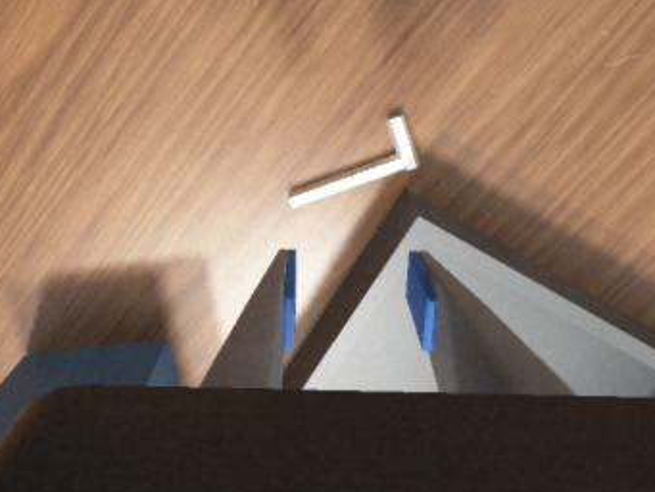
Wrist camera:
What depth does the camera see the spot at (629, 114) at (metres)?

roughly 0.21 meters

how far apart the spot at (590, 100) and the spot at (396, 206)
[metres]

roughly 0.07 meters

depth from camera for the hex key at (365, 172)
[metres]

roughly 0.21 meters

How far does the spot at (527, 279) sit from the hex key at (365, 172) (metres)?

roughly 0.06 meters

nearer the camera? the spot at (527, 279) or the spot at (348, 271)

the spot at (527, 279)

